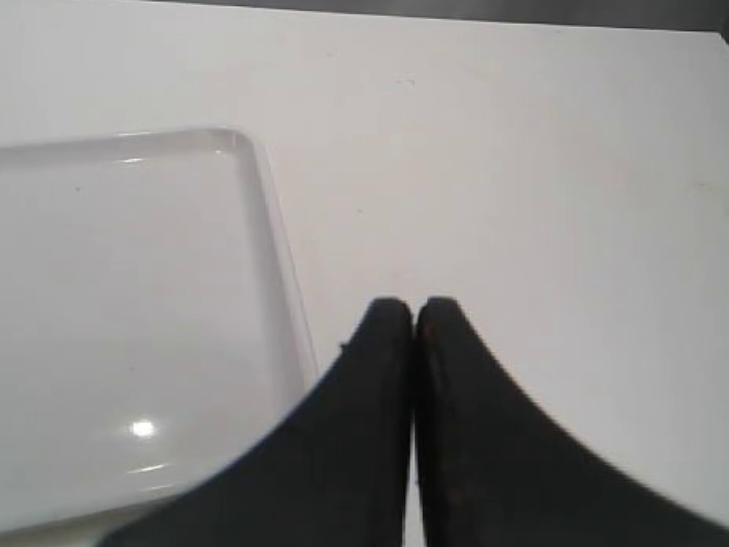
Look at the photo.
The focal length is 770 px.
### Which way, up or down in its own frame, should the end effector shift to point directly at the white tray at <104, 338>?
It's down in the gripper's frame.

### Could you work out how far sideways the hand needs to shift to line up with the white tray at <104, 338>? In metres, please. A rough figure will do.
My estimate is 0.13 m to the left.

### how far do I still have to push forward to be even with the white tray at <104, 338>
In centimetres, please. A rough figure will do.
It's 21 cm.

